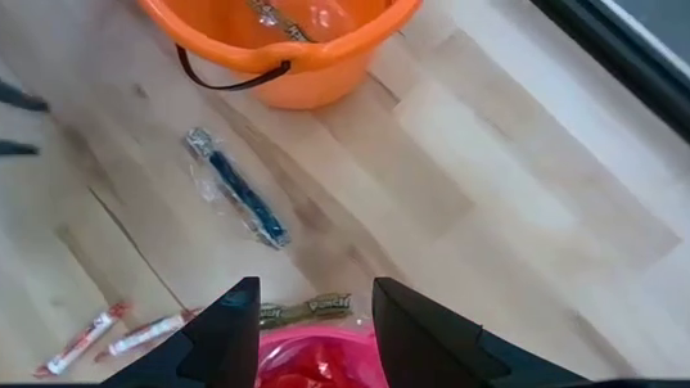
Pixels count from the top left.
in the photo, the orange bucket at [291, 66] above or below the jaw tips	above
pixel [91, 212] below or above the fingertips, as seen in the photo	above
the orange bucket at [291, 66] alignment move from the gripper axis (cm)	0.9 to the left; 5.8 up
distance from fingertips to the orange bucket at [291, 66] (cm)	12.4
